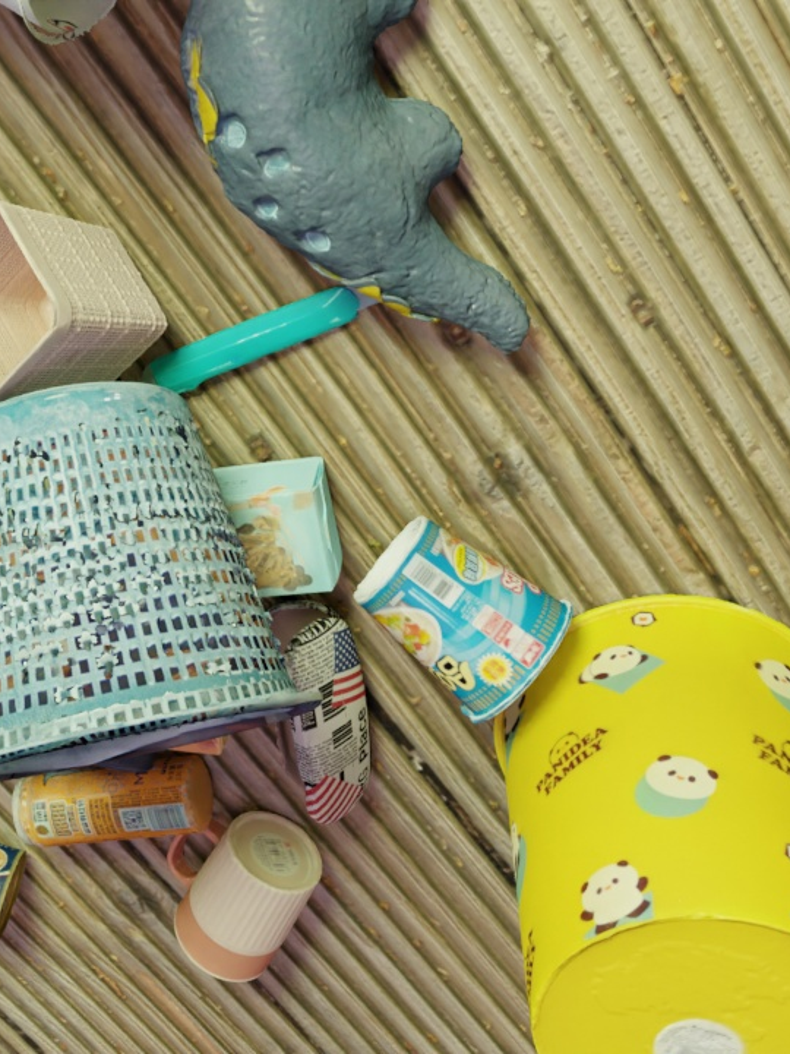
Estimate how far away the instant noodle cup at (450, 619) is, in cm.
85.2
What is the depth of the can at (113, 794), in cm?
101.9
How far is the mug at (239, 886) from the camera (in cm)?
103.1
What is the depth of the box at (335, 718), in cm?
92.1
